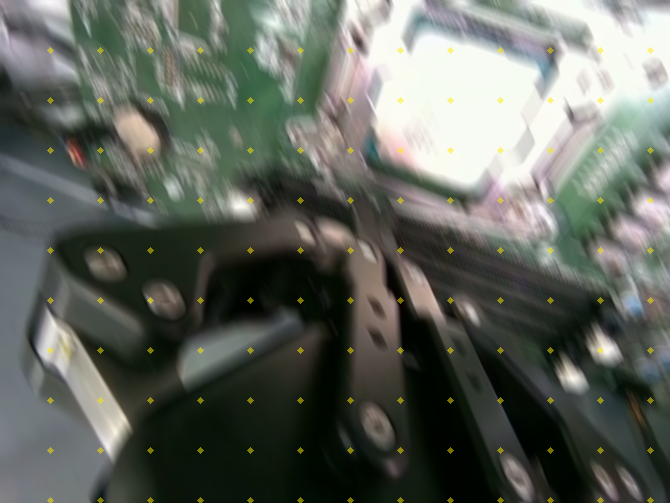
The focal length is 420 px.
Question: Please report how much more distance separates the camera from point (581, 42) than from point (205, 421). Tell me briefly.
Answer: Estimated 5.4 centimeters.

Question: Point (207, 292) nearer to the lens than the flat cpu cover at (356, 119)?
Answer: Yes.

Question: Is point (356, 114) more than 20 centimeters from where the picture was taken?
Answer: No.

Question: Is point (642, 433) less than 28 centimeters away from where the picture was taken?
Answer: Yes.

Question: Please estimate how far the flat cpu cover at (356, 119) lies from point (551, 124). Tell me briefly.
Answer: ~6.0 centimeters

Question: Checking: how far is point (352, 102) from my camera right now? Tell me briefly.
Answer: Point (352, 102) sits about 13.6 centimeters away.

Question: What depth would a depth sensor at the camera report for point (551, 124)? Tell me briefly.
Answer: It's about 12.4 centimeters away.

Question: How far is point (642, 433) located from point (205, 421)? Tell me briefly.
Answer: 18.5 centimeters or so.

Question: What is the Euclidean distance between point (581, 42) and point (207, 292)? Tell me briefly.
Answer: That's roughly 11.8 centimeters.

